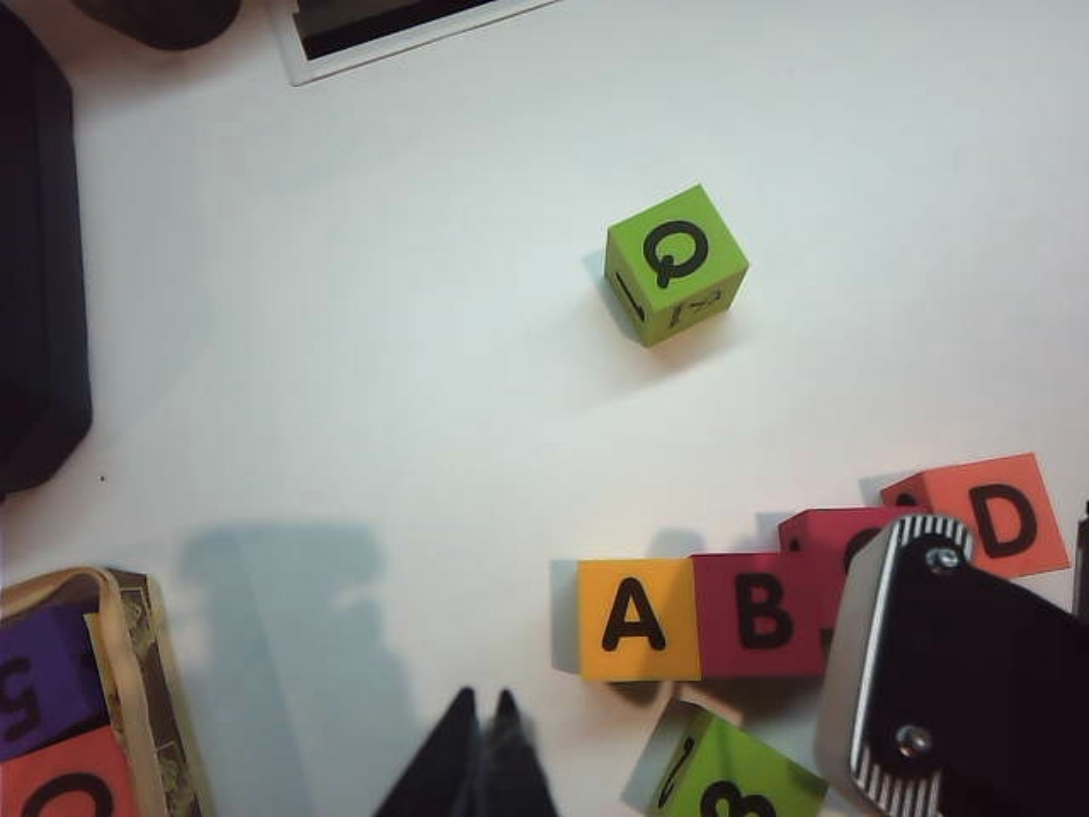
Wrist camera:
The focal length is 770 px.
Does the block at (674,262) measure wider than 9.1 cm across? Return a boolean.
False
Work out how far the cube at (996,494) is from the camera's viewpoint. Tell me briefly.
Maybe 33.5 cm.
